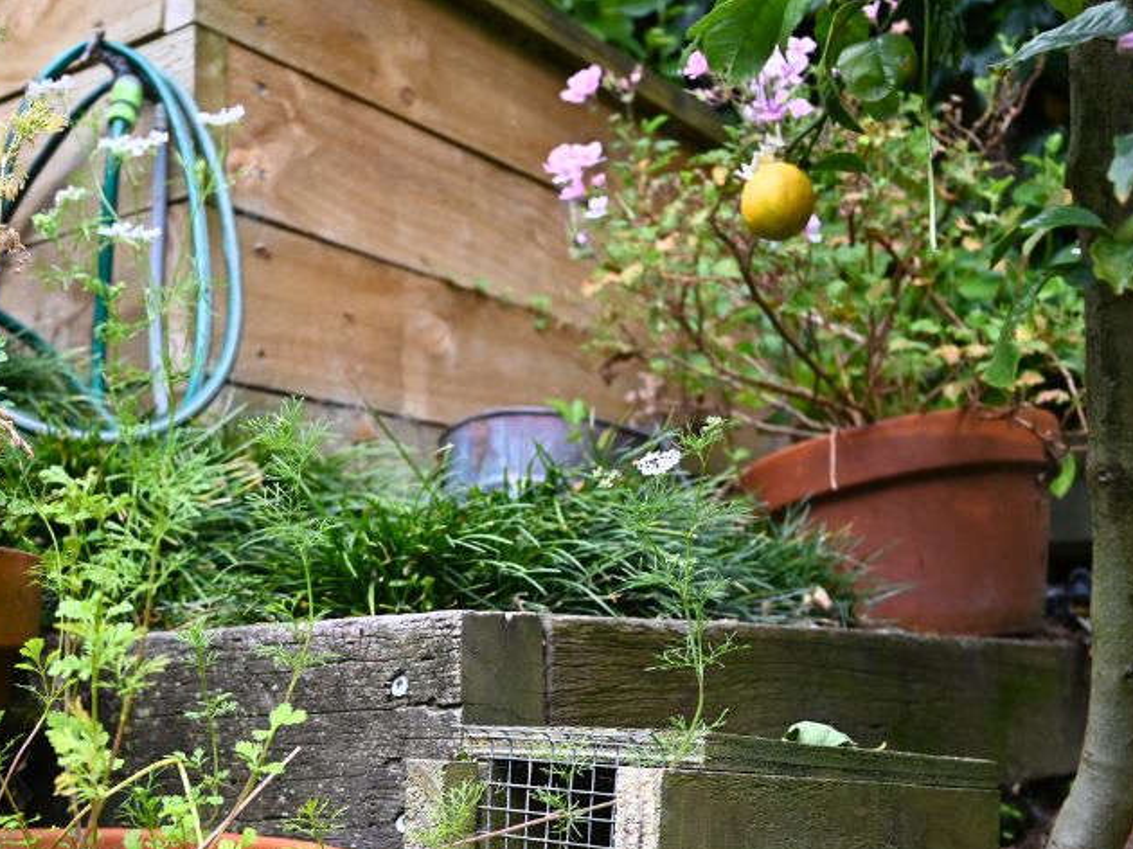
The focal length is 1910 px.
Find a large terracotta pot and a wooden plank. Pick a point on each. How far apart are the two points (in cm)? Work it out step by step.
Large terracotta pot: at (930, 509), depth ≈ 162.9 cm
Wooden plank: at (837, 688), depth ≈ 132.7 cm
Offset in the image plane ≈ 19.4 cm
Depth offset = 162.9 − 132.7 = 30.2 cm
Straight-line distance = √(offset in the image plane² + depth offset²) = √(19.4² + 30.2²) = 35.9 cm
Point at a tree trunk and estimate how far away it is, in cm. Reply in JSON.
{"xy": [1112, 511], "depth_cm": 123.6}
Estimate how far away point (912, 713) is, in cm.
141.4
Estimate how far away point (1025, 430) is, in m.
1.652
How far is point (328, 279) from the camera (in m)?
1.793
